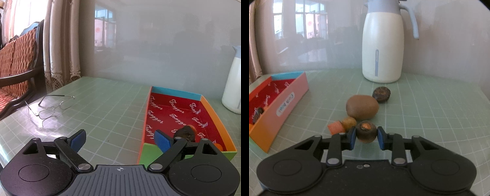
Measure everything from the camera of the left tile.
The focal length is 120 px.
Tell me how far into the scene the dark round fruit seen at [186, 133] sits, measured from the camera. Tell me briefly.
20.2 centimeters.
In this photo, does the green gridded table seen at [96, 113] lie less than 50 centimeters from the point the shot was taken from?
yes
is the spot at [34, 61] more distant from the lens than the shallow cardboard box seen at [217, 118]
yes
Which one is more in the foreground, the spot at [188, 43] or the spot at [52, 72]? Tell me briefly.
The spot at [188, 43], I think.
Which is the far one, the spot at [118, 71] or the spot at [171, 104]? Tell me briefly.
The spot at [118, 71], I'd say.
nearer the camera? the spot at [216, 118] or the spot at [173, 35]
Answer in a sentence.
Pretty sure it's the spot at [216, 118].
